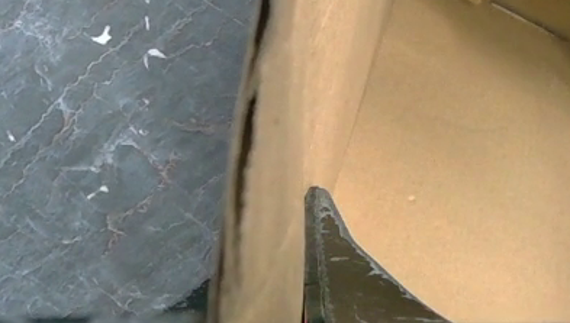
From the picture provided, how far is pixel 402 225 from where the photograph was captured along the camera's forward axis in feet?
0.972

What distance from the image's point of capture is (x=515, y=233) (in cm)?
31.3

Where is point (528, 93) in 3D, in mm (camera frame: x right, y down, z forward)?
(139, -39, 351)

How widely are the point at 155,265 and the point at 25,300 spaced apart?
0.161ft

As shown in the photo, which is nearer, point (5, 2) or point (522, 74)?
point (5, 2)

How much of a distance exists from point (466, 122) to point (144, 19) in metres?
0.174

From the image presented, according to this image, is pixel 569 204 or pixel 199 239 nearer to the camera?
pixel 199 239

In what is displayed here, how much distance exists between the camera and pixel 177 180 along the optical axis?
0.904ft

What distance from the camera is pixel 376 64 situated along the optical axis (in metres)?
0.328

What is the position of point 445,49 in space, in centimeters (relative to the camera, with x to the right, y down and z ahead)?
(9.0, -6.3, 34.6)

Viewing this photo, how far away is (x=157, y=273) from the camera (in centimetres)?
25.7

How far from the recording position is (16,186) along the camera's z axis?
254 mm

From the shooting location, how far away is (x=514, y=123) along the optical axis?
340 mm

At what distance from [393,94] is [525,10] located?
0.361 feet

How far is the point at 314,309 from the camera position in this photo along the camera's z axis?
0.268 feet

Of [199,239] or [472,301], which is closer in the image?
[199,239]

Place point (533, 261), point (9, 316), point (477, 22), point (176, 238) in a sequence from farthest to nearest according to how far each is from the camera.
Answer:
point (477, 22) > point (533, 261) > point (176, 238) > point (9, 316)

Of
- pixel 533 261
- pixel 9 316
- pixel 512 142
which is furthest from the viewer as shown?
pixel 512 142

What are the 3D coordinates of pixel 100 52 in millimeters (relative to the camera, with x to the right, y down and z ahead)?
(-84, -50, 289)

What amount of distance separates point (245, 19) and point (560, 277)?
0.674ft

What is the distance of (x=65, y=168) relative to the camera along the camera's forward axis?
0.863ft

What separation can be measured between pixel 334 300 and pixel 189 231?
0.190m

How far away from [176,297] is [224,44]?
12.6cm
